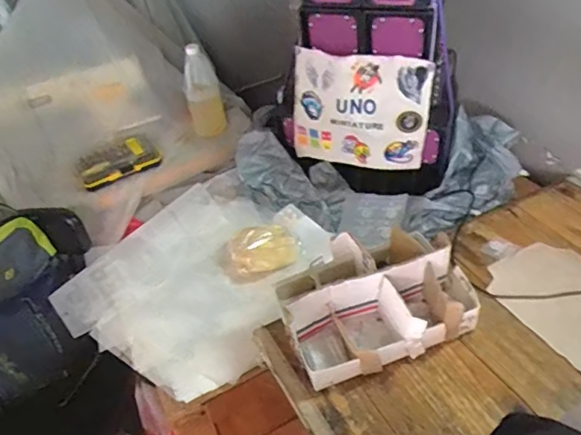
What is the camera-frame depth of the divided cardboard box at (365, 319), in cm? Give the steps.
Opposite edges: (293, 349), (460, 268)
Real span parallel to the image plane ≈ 31.5 cm
Apparent span = √((460 − 293)² + (349 − 268)²) = 186 px
Focal length ≈ 510 px
Depth = focal length × real span / apparent span = 510 × 31.5 / 186 = 86.4 cm
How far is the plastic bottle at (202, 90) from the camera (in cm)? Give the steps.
Opposite edges: (192, 43), (212, 137)
Real span parallel to the image plane ≈ 24.2 cm
Apparent span = √((212 − 192)² + (137 − 43)²) = 96 px
Depth = focal length × real span / apparent span = 510 × 24.2 / 96 = 128.6 cm
